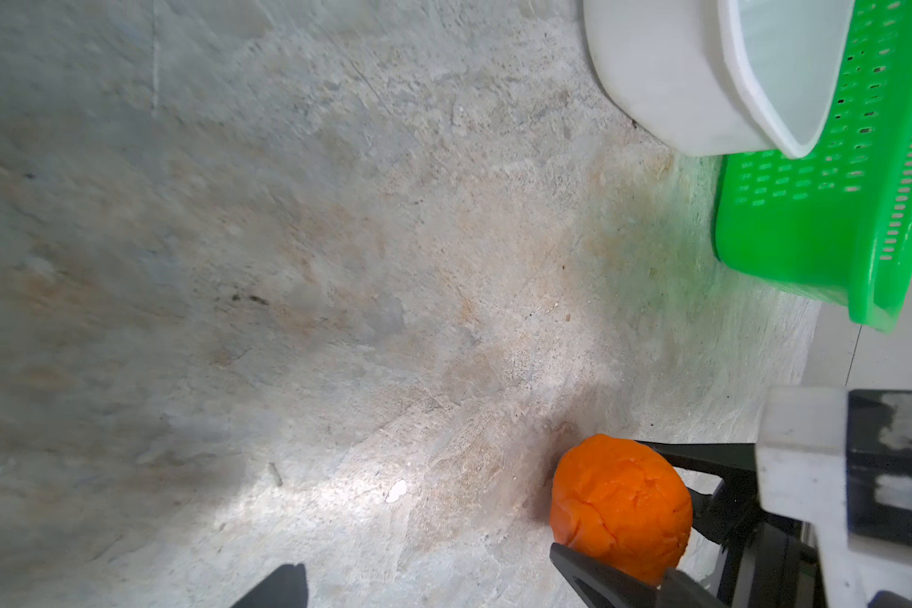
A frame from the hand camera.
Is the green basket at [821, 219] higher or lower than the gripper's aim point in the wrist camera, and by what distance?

up: 2.2 in

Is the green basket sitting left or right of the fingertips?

right

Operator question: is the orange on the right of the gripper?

yes

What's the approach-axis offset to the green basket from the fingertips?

6.9 in

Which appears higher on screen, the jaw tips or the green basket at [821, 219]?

the green basket at [821, 219]

